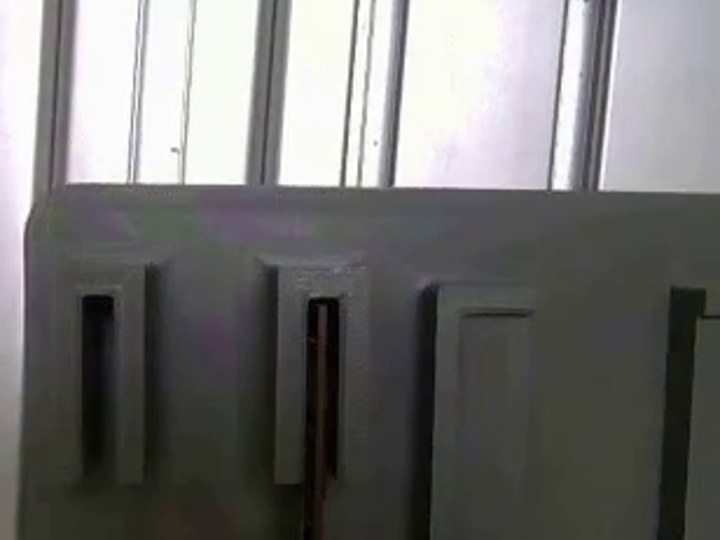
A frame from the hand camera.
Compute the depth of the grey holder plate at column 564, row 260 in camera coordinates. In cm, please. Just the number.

17.4

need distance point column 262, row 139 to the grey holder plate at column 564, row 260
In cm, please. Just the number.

5.9

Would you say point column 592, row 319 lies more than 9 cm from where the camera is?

yes

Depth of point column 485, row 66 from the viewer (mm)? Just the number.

181

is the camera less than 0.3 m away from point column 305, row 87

yes

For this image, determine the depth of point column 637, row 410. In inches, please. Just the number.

6.9

